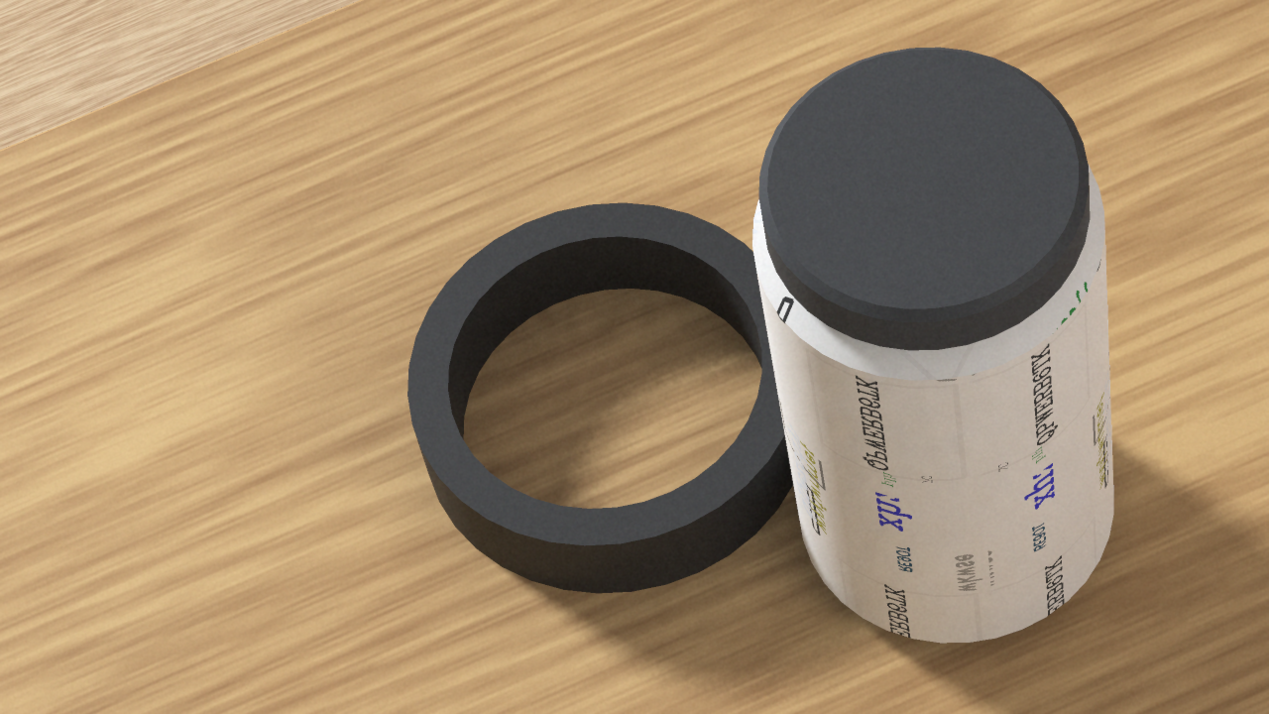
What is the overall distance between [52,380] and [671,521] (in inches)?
6.82

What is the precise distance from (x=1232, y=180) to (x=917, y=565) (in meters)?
0.16

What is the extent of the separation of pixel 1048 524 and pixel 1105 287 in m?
0.07

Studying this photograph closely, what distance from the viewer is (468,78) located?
1.03 meters

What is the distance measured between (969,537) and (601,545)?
0.311 ft

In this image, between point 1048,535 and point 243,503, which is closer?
point 1048,535

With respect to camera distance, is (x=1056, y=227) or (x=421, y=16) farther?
(x=421, y=16)

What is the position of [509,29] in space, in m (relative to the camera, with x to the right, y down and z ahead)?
(-0.033, -0.086, 1.041)

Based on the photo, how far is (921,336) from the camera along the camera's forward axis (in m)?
0.82

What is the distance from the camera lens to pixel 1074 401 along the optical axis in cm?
85.8

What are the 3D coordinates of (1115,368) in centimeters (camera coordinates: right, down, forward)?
(11.7, 0.3, 96.6)

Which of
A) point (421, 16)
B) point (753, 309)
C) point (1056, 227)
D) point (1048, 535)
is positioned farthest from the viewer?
point (421, 16)

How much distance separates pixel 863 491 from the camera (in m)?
0.87

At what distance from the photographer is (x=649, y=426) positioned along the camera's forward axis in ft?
3.19

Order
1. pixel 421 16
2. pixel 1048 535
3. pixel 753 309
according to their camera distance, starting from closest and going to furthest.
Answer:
pixel 1048 535 → pixel 753 309 → pixel 421 16

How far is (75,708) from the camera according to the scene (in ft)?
3.12

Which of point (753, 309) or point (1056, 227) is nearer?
point (1056, 227)

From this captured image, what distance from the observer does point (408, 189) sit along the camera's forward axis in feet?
3.34

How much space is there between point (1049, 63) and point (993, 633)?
6.60 inches

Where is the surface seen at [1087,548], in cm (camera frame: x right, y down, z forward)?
(10.4, 4.4, 91.8)

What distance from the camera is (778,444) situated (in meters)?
0.94

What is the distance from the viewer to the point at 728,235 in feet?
3.18

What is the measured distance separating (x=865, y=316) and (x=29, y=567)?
259 millimetres
